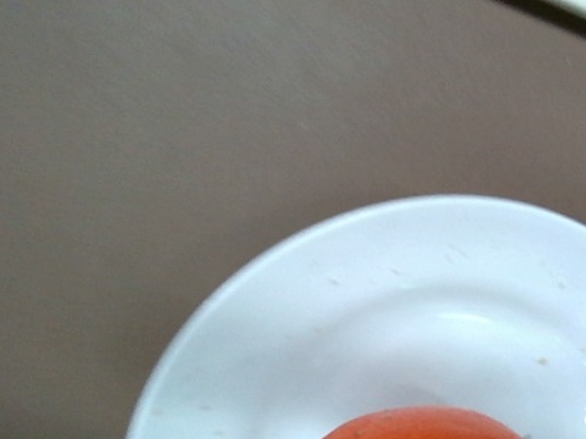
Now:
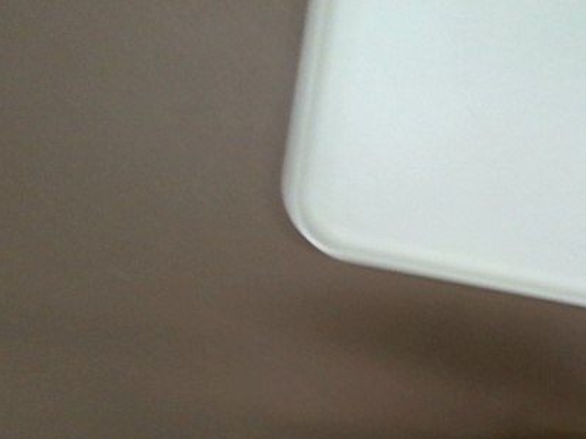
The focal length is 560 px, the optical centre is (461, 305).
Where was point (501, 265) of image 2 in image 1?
out of view
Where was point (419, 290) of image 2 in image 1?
out of view
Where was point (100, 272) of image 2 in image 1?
out of view
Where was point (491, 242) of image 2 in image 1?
out of view
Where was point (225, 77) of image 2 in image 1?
out of view
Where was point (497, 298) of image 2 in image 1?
out of view
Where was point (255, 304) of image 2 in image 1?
out of view
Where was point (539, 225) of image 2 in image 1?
out of view
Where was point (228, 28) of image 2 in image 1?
out of view
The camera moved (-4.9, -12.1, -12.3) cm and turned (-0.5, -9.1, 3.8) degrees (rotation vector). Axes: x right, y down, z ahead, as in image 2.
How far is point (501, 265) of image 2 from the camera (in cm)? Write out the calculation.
Match in image 1: out of view, so can't triangulate
Depth by eye ≈ 31.1 cm
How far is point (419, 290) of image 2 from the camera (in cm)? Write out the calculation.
Match in image 1: out of view, so can't triangulate
Depth by eye ≈ 31.2 cm
